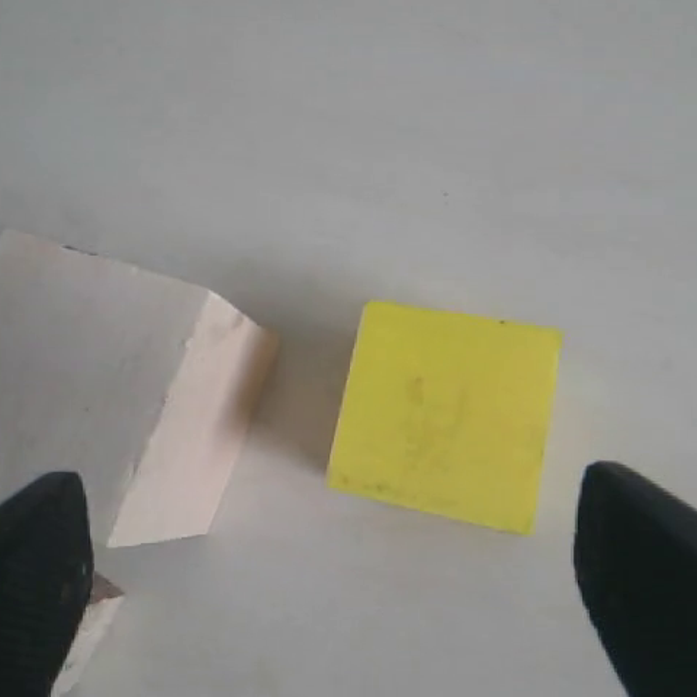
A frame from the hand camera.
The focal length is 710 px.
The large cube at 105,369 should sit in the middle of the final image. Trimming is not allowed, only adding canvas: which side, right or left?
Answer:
Left.
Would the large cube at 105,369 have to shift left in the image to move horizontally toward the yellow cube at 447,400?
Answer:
No.
